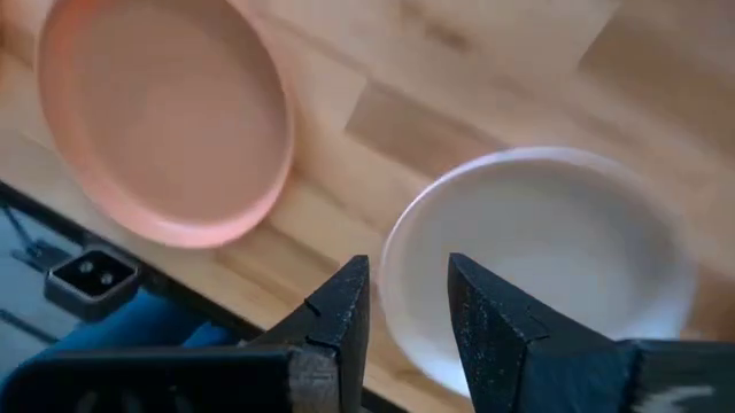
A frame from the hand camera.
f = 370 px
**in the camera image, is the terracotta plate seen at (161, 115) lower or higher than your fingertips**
Higher

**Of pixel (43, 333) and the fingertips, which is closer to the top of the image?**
The fingertips

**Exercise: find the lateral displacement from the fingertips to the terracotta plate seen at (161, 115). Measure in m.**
0.163 m left

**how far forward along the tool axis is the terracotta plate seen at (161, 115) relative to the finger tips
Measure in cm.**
About 17.4 cm

